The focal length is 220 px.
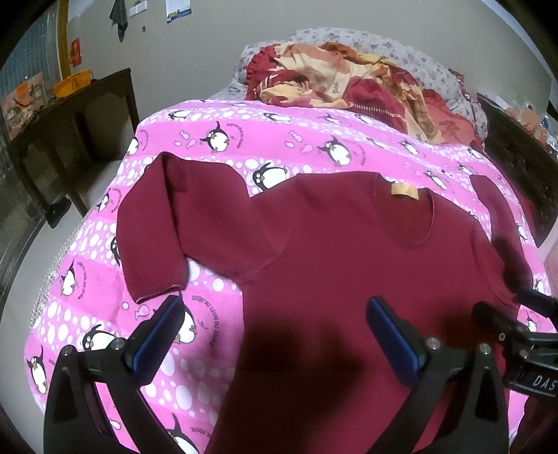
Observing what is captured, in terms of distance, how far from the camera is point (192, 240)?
22.6 centimetres

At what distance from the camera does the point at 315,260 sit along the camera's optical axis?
0.752 ft

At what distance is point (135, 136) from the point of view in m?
0.328

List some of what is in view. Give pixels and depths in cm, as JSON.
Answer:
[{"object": "sleeve", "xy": [153, 224], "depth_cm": 22.4}]

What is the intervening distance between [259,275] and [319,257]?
2.91 inches

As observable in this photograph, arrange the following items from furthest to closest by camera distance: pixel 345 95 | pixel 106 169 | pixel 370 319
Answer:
pixel 106 169 > pixel 345 95 > pixel 370 319

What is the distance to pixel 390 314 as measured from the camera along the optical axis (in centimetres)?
8.4

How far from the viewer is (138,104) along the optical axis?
3.931 ft

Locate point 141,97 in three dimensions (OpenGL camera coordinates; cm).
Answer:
(-102.3, 104.1, -115.1)

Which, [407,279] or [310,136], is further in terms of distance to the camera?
[310,136]

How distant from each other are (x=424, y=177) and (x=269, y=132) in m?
0.271

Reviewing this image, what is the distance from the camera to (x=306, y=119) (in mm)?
366

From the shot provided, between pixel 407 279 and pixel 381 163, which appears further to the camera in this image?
pixel 381 163

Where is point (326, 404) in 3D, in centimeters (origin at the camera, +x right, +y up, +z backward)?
(4.4, -14.8, -13.9)

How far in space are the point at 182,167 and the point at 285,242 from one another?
0.605ft

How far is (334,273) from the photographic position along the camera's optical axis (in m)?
0.221

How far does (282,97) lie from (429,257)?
442 mm

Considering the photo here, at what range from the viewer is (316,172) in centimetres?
30.7
